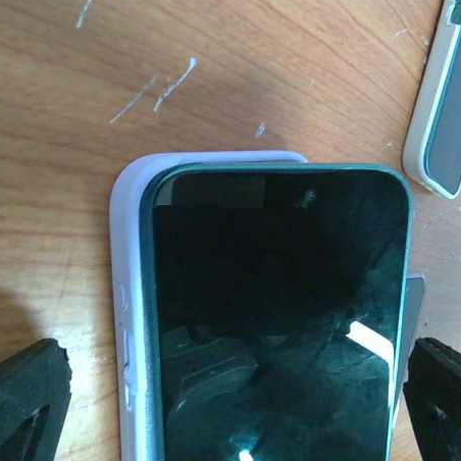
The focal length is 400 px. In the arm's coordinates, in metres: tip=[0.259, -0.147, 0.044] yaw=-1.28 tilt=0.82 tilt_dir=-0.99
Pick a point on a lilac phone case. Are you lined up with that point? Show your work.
Lilac phone case: at (127, 278)
Where the gripper would land if it went straight down: (218, 353)
Offset right in the picture ~ -0.014 m
Offset up in the picture ~ 0.020 m
Picture right, in the arm's axes = (cos(yaw), sin(yaw)) = (cos(-1.28), sin(-1.28)) = (0.287, -0.958)
Picture up, in the arm's axes = (-sin(yaw), cos(yaw)) = (0.958, 0.287)
Move = offset right * picture right + offset up * picture up = -0.014 * (0.287, -0.958) + 0.020 * (0.958, 0.287) = (0.015, 0.019) m
Target = tip + move = (0.259, -0.147) + (0.015, 0.019) = (0.274, -0.128) m
Length of the move = sqrt(0.015**2 + 0.019**2) = 0.024 m
Lined up (within 0.02 m)? 0.024 >= 0.02, so no
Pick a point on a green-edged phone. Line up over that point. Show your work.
Green-edged phone: at (275, 298)
Where the gripper would land if it went straight down: (218, 353)
Offset right in the picture ~ 0.015 m
Offset up in the picture ~ 0.012 m
Picture right, in the arm's axes = (cos(yaw), sin(yaw)) = (cos(-1.28), sin(-1.28)) = (0.287, -0.958)
Picture up, in the arm's axes = (-sin(yaw), cos(yaw)) = (0.958, 0.287)
Move = offset right * picture right + offset up * picture up = 0.015 * (0.287, -0.958) + 0.012 * (0.958, 0.287) = (0.016, -0.011) m
Target = tip + move = (0.259, -0.147) + (0.016, -0.011) = (0.275, -0.158) m
Length of the move = sqrt(0.016**2 + (-0.011)**2) = 0.019 m
Lined up before the move (within 0.02 m)? 0.019 < 0.02, so yes
